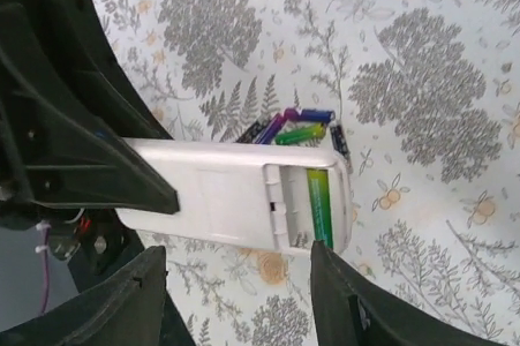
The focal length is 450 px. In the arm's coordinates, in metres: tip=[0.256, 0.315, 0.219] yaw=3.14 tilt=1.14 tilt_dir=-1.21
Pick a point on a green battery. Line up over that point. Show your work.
Green battery: at (315, 132)
Going straight down, the gripper lands at: (425, 258)
Error right in the picture ≈ -0.075 m
Error up in the picture ≈ 0.100 m
Picture right, in the arm's axes = (cos(yaw), sin(yaw)) = (cos(3.14), sin(3.14)) = (-1.000, 0.002)
Picture up, in the arm's axes = (-sin(yaw), cos(yaw)) = (-0.002, -1.000)
Move = error right × picture right + error up × picture up = -0.075 × (-1.000, 0.002) + 0.100 × (-0.002, -1.000) = (0.075, -0.100) m
Goal = tip + move = (0.256, 0.315) + (0.075, -0.100) = (0.331, 0.215) m
Distance to move = √(0.075² + (-0.100)²) = 0.125 m
Already lined up (within 0.02 m)? 0.125 ≥ 0.02, so no
